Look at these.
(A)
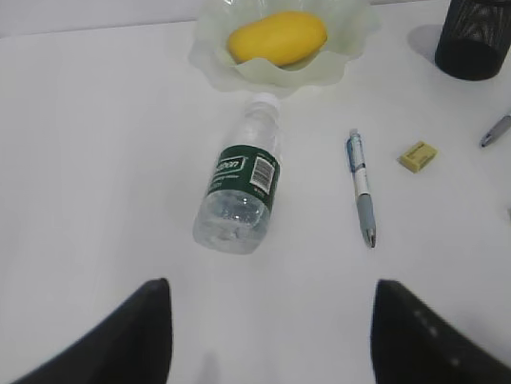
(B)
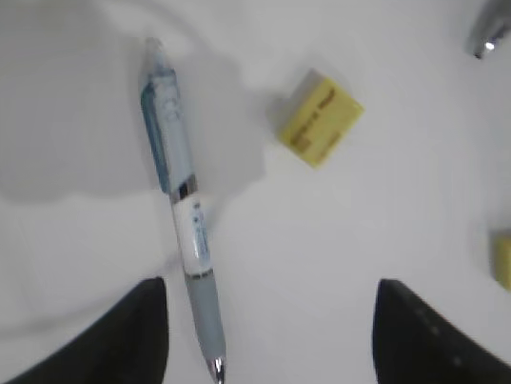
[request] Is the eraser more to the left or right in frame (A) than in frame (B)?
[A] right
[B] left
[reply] A
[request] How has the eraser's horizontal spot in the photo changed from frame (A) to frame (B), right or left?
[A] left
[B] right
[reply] A
